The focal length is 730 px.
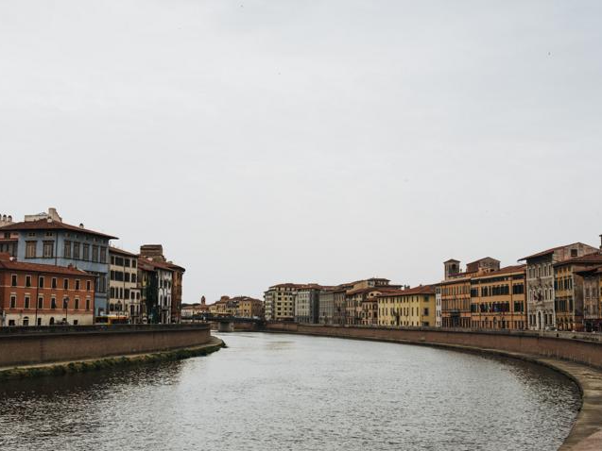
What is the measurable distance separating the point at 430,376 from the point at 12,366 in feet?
123

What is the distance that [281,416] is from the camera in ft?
145

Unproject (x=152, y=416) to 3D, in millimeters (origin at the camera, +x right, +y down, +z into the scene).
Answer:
(-8741, 11272, 42702)

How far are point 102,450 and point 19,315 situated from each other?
5020 cm

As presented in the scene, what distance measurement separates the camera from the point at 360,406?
48.8 metres

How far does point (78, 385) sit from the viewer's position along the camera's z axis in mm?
55252

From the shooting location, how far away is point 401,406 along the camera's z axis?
161 feet

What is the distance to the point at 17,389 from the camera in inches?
2013

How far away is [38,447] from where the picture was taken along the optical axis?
33.2 meters

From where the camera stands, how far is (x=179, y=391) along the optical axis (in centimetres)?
5510

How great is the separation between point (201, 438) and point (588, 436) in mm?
18319

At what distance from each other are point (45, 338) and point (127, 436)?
1185 inches

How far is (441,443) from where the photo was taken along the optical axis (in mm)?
36029

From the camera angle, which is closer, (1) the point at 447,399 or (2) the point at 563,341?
(1) the point at 447,399

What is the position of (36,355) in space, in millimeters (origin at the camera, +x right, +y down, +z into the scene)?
(-22625, 11109, 61813)

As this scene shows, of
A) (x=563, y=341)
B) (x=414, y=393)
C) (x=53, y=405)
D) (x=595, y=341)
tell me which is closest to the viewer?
(x=53, y=405)

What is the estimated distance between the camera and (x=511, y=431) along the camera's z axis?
39354 millimetres

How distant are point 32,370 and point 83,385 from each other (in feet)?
19.5

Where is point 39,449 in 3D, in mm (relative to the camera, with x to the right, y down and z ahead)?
(-11900, 10202, 32866)

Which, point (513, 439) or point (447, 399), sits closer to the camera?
point (513, 439)

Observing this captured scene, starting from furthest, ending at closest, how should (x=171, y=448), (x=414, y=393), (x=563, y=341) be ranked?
(x=563, y=341), (x=414, y=393), (x=171, y=448)

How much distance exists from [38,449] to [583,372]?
156 ft

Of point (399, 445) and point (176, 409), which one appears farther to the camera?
point (176, 409)
